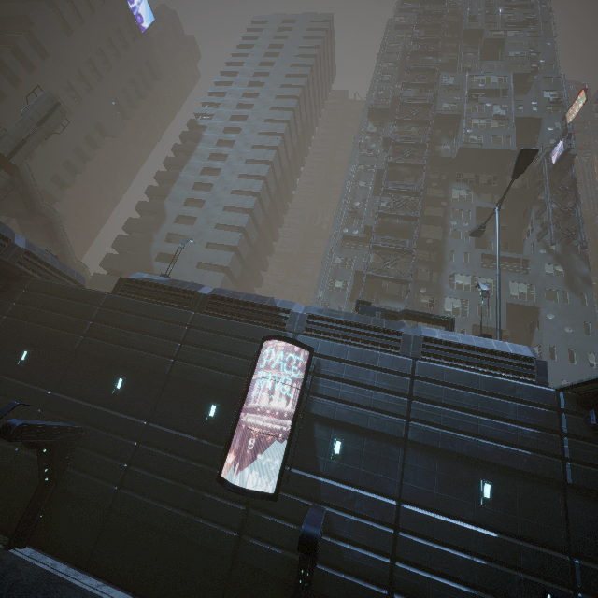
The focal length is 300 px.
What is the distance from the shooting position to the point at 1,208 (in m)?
32.1

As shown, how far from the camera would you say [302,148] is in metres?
55.1

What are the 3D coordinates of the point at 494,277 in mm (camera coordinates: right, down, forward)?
(20173, -2167, 30812)

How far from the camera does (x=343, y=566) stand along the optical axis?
11.3 meters

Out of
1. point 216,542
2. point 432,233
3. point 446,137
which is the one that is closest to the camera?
point 216,542

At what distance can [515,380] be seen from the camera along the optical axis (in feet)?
45.2

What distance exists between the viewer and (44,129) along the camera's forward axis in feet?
94.5

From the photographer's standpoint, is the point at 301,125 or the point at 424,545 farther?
the point at 301,125

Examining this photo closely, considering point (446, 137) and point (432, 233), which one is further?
point (446, 137)

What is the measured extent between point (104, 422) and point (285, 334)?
32.8 feet

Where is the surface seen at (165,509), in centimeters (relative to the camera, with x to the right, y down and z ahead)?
(-574, 908, 1289)

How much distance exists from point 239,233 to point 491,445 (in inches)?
1289

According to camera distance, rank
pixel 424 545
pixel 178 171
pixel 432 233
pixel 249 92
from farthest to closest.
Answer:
pixel 249 92 → pixel 178 171 → pixel 432 233 → pixel 424 545

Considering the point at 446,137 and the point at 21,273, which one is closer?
the point at 21,273

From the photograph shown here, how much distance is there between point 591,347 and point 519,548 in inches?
968

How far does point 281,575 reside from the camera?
37.6 ft

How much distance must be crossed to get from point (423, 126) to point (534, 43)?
27.8 m

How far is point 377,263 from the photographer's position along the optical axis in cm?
3167

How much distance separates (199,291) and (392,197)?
27728 mm

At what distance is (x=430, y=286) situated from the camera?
103 feet

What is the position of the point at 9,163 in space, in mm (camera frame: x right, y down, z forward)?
(-25797, -12044, 26672)

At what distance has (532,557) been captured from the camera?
10.8 metres

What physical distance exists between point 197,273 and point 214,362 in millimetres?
22356
